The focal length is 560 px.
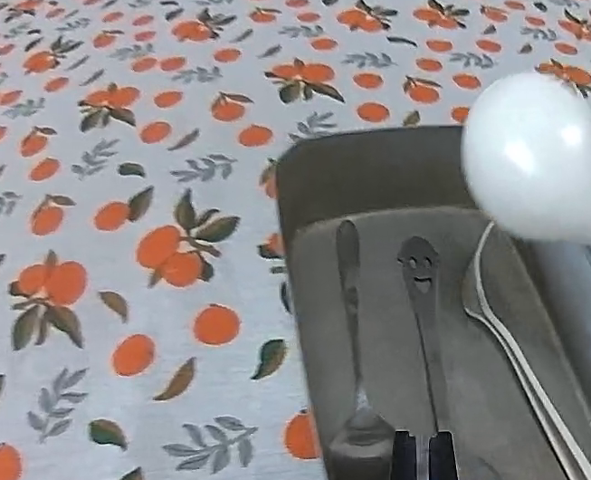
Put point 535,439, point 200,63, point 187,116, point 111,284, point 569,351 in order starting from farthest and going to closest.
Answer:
1. point 200,63
2. point 187,116
3. point 111,284
4. point 569,351
5. point 535,439

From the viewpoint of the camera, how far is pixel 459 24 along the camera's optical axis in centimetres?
44.2

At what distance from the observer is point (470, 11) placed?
46.3 centimetres

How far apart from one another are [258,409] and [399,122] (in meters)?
0.20

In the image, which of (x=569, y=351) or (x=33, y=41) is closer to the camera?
(x=569, y=351)

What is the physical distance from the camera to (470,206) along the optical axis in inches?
11.19

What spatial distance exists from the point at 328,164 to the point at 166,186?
0.349 feet

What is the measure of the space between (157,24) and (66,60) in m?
0.09

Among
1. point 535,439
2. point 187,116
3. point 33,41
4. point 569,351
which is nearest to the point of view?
point 535,439

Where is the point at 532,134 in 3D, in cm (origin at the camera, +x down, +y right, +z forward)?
(-3.4, 7.0, 15.6)

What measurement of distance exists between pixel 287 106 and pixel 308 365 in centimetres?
19.2

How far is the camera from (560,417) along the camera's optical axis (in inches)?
7.99

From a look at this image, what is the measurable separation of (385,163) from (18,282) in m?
0.20

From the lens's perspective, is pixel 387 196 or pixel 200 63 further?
pixel 200 63

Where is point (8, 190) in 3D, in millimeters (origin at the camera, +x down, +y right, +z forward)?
(-36, -188, 327)

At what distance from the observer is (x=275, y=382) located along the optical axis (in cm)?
22.8

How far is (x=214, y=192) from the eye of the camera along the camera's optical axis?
0.31 m

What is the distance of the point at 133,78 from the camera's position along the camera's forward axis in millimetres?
399

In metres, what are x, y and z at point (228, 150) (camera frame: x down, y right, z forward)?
(-0.053, -0.041, 0.331)

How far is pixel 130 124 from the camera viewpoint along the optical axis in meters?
0.36

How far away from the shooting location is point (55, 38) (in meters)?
0.47

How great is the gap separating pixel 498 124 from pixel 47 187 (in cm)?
27.1
